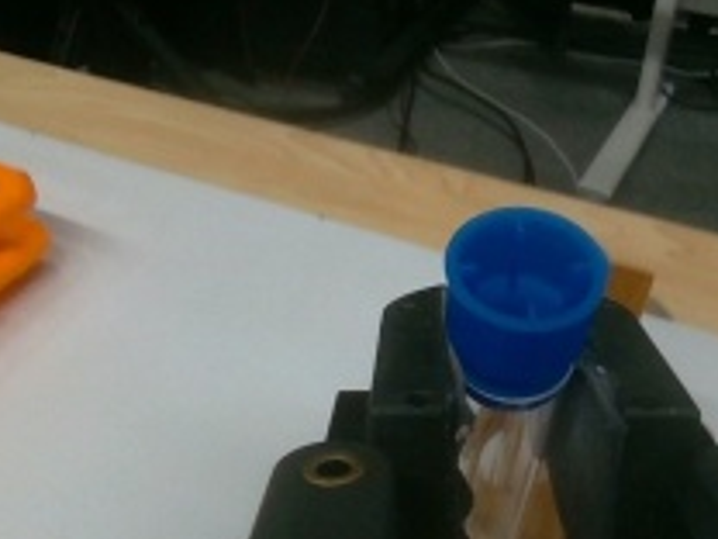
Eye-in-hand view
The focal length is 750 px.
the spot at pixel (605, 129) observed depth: 64.2 inches.
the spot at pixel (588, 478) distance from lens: 3.1 inches.
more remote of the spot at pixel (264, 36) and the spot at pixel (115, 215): The spot at pixel (264, 36).
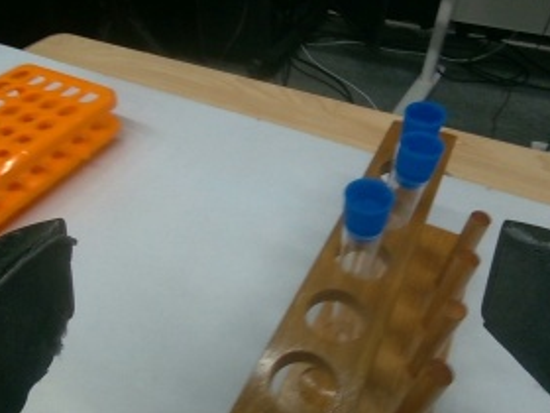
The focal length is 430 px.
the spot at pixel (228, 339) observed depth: 9.6 inches.
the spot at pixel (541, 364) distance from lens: 3.1 inches.
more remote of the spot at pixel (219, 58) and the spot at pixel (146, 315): The spot at pixel (219, 58).
